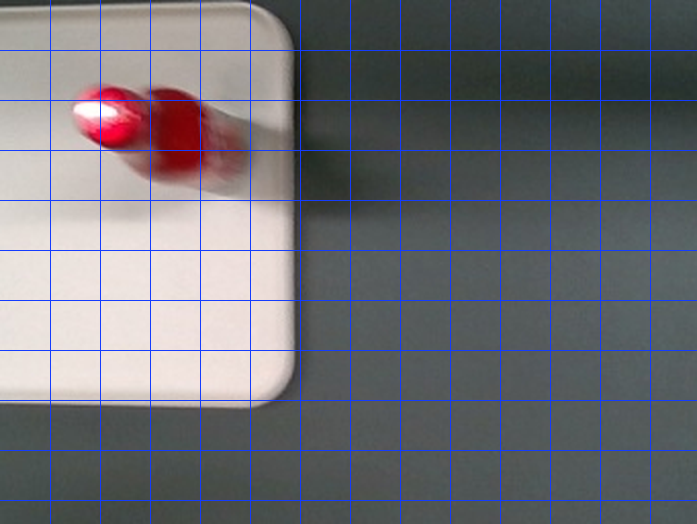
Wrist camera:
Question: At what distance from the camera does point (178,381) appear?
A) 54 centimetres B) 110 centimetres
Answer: A) 54 centimetres

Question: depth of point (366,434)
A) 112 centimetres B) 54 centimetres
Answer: B) 54 centimetres

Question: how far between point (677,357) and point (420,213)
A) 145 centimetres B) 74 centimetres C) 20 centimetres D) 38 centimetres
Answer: C) 20 centimetres

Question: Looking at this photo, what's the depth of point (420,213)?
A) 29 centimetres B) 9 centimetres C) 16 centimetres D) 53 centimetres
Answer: D) 53 centimetres

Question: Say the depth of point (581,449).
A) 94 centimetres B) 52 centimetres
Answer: B) 52 centimetres

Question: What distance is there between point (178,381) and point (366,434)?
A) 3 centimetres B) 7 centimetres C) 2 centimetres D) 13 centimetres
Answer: D) 13 centimetres

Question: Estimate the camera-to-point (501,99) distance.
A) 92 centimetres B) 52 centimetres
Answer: B) 52 centimetres

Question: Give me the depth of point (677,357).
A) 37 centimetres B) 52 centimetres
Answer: B) 52 centimetres

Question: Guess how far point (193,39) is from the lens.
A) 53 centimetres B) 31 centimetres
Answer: A) 53 centimetres

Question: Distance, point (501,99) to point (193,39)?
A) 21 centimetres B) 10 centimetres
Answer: A) 21 centimetres

